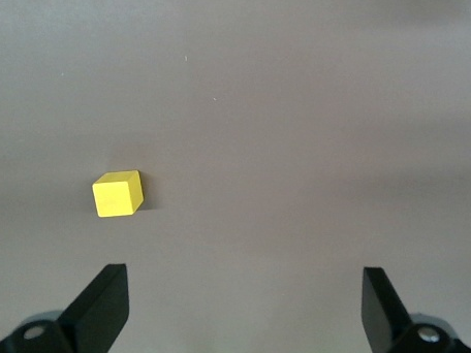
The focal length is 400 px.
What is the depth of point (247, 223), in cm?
60.0
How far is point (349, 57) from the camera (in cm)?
54.8
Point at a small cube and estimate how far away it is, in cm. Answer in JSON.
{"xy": [119, 195], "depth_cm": 53.0}
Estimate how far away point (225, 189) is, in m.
0.589
